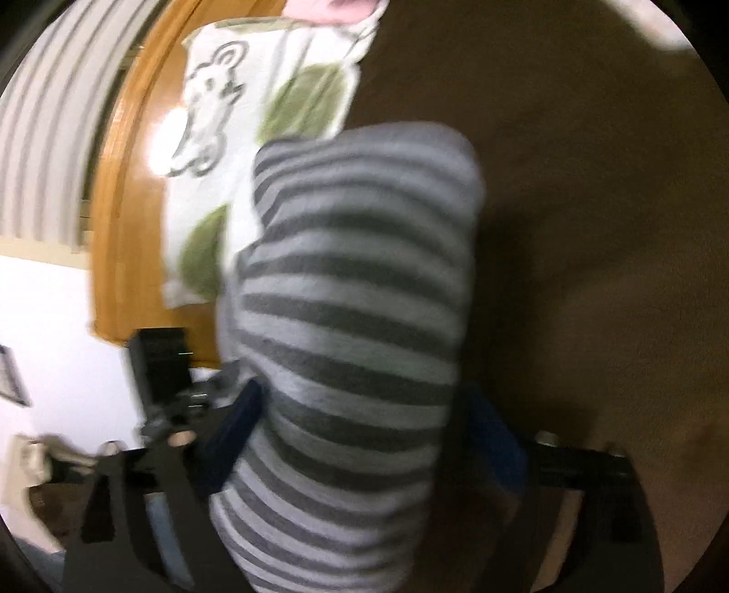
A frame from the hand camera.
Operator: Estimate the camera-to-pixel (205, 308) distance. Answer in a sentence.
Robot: The depth of pixel (205, 308) is 61.6 cm.
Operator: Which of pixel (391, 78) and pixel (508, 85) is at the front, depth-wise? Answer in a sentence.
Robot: Of pixel (391, 78) and pixel (508, 85), the shallower in depth is pixel (508, 85).
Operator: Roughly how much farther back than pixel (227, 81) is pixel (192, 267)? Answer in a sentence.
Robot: The distance from the camera to pixel (192, 267) exceeds that to pixel (227, 81) by 16.2 cm.
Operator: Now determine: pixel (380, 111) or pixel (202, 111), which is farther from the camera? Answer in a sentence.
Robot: Of pixel (380, 111) and pixel (202, 111), the one farther from the camera is pixel (202, 111).
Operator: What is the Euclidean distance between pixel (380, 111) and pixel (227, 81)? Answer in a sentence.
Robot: The distance of pixel (380, 111) from pixel (227, 81) is about 37.7 cm.
